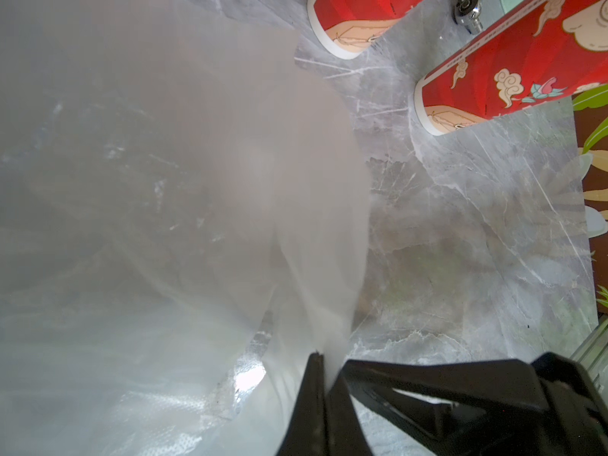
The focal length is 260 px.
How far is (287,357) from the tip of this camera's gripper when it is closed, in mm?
98

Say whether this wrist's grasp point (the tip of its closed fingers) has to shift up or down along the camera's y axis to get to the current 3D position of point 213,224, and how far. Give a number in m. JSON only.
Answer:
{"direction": "up", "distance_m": 0.052}

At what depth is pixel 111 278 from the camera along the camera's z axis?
0.472 ft

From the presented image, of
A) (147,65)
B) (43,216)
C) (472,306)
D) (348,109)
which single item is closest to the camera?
(43,216)

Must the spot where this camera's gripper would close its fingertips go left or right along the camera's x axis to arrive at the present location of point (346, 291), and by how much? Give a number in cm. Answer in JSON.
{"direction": "right", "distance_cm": 2.9}

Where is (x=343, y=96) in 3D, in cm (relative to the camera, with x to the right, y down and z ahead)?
(3.4, -10.5, 21.6)

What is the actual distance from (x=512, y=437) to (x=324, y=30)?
0.846 feet

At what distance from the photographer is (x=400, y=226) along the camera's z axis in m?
0.239

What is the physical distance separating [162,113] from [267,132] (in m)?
0.065

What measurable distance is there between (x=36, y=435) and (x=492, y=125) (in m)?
0.474

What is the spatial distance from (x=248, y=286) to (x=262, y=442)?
9.9cm

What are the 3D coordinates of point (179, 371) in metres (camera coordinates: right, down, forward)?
(-0.072, 0.079, 0.156)

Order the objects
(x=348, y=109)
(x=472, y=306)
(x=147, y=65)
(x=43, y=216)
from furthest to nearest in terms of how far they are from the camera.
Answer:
(x=472, y=306) > (x=348, y=109) > (x=147, y=65) > (x=43, y=216)

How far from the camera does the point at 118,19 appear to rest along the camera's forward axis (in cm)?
14.9

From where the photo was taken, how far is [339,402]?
0.070 metres

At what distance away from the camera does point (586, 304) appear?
0.440m

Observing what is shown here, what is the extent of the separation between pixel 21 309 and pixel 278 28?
218 millimetres

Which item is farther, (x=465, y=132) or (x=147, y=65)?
(x=465, y=132)

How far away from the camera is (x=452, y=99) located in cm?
22.2

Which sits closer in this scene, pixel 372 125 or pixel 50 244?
pixel 50 244

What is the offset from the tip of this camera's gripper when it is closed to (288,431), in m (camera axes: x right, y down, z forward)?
(-0.010, -0.003, -0.032)

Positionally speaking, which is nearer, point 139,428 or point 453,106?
point 139,428

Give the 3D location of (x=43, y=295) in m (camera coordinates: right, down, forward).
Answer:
(-0.125, 0.030, 0.132)

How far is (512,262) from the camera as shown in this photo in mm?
330

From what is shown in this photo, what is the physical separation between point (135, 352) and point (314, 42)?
23.5 cm

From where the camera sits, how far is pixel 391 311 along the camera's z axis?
0.230m

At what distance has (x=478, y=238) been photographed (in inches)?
11.64
